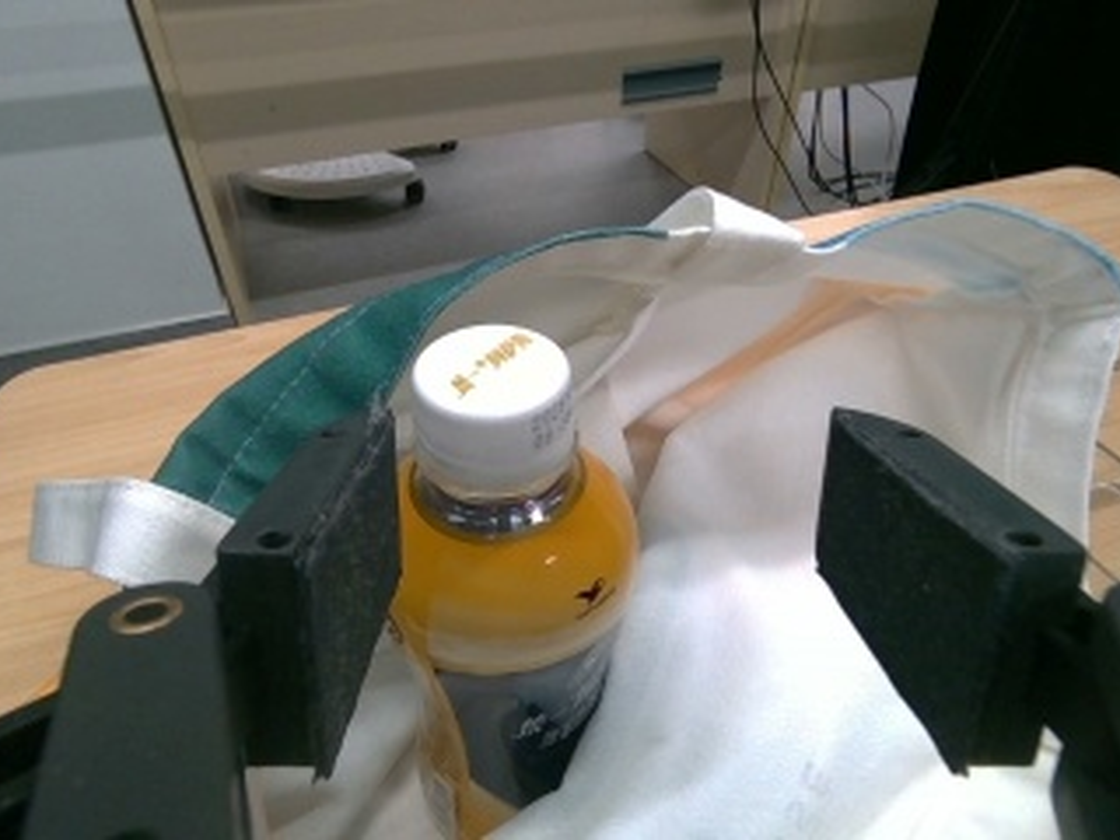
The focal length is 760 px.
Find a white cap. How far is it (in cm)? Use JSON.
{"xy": [491, 379], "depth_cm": 13.6}
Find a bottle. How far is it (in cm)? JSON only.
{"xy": [512, 505], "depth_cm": 14.4}
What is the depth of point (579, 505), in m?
0.15
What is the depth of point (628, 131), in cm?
226.9
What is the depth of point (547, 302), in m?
0.20
